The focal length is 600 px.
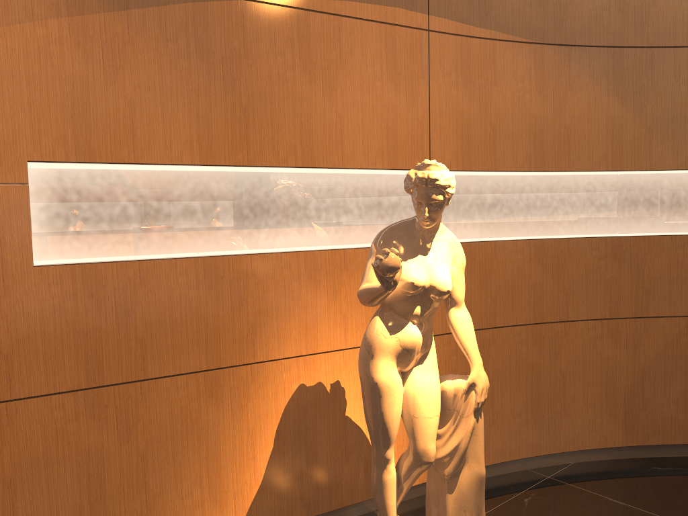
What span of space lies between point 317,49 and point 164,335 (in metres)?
1.52

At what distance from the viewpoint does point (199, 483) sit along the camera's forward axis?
270 cm

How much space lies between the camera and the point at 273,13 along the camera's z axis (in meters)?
2.75

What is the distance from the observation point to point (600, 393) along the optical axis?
12.3 ft

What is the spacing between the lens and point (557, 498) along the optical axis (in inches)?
132

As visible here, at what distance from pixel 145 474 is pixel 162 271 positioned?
88 centimetres

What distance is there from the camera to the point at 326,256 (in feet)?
9.72

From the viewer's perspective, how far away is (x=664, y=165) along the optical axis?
3.69 meters

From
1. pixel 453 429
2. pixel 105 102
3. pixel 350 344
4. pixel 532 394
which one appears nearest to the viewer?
pixel 105 102

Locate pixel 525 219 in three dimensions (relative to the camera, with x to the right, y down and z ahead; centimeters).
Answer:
(108, -23, 356)

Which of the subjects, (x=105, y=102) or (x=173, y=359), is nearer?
(x=105, y=102)

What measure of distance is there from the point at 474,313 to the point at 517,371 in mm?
486

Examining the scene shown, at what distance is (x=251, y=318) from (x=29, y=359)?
36.4 inches

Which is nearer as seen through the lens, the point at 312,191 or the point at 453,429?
the point at 453,429

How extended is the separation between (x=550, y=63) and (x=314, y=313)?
206 cm

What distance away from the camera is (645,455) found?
388 centimetres

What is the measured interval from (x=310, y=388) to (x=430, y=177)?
1260 mm

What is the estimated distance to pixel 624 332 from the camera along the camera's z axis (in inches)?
148

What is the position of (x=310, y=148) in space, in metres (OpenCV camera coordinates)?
(-0.16, -0.53, 2.89)

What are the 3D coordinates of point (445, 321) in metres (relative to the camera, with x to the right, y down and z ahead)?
(0.57, 0.36, 3.37)

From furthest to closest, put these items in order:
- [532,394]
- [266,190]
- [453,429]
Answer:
[532,394], [266,190], [453,429]

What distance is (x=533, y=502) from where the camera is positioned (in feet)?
10.9
